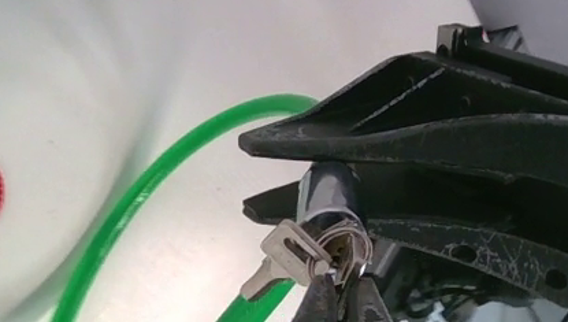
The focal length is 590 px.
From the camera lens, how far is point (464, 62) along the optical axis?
22.0cm

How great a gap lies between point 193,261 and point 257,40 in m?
0.170

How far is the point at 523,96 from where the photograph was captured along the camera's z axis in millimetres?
190

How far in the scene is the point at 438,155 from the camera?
0.189 metres

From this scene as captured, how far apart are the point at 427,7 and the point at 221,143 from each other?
29.1 cm

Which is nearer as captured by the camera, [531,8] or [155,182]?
[155,182]

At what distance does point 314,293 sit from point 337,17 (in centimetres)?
41.6

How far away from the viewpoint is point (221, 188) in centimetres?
42.3

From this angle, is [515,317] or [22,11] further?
[515,317]

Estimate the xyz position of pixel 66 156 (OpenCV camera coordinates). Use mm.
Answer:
(-125, -1, 357)

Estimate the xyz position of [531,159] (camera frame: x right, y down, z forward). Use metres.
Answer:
(0.077, -0.001, 0.177)

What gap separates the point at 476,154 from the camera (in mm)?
184

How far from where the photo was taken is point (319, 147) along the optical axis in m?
0.197

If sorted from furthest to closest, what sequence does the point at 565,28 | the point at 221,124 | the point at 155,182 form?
the point at 565,28, the point at 221,124, the point at 155,182

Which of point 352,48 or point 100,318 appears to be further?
point 352,48

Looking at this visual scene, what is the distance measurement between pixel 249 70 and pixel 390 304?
0.241 metres

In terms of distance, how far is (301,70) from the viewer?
18.88 inches

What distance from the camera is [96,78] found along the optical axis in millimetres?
374

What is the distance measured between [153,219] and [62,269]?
64mm

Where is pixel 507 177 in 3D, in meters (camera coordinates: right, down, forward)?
(0.080, 0.006, 0.203)

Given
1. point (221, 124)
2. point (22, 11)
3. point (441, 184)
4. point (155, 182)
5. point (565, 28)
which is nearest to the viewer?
point (441, 184)

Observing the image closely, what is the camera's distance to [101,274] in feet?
1.195

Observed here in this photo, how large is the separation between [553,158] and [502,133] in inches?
0.67
